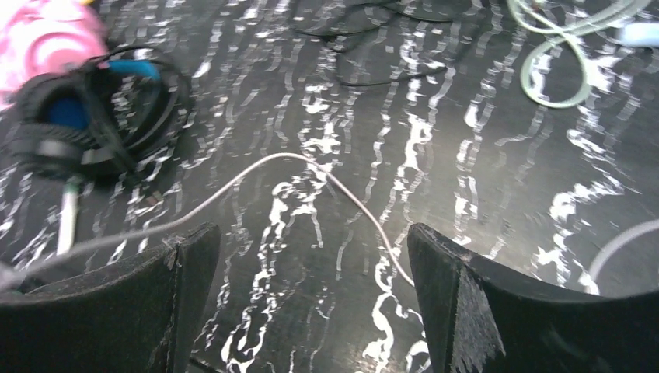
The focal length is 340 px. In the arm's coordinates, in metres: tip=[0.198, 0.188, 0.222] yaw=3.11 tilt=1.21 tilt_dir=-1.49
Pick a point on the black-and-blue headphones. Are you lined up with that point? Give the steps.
Black-and-blue headphones: at (69, 143)
Spot straight below the gripper: (378, 270)
Gap right in the image ~ -0.352 m
Gap up in the image ~ 0.152 m
Image right, in the arm's axes = (cos(yaw), sin(yaw)) = (cos(3.11), sin(3.11)) = (-1.000, 0.032)
Image up, in the arm's axes = (-sin(yaw), cos(yaw)) = (-0.032, -1.000)
Move = gap right * image right + gap up * image up = -0.352 * (-1.000, 0.032) + 0.152 * (-0.032, -1.000) = (0.347, -0.163) m
Target = tip + move = (0.198, 0.188) + (0.347, -0.163) = (0.545, 0.025) m
Length of the move = sqrt(0.347**2 + (-0.163)**2) = 0.383 m
Lined up (within 0.02 m)? 0.383 >= 0.02, so no
